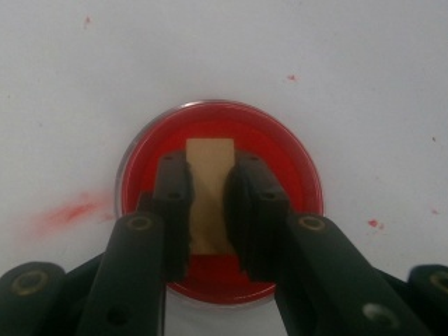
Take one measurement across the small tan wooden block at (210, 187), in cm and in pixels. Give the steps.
True size ≈ 3.5 cm
Endpoints: (210, 139), (210, 254)
Apparent size = 254 - 139 = 115 px
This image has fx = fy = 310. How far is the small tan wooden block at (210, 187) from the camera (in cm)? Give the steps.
Distance = focal length · true size / apparent size = 310 · 3.5 / 115 = 9.4 cm
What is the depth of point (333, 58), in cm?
15.2
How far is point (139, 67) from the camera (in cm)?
14.0
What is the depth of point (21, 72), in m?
0.134
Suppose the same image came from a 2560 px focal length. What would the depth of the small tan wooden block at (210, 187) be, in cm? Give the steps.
Distance = focal length · true size / apparent size = 2560 · 3.5 / 115 = 77.9 cm
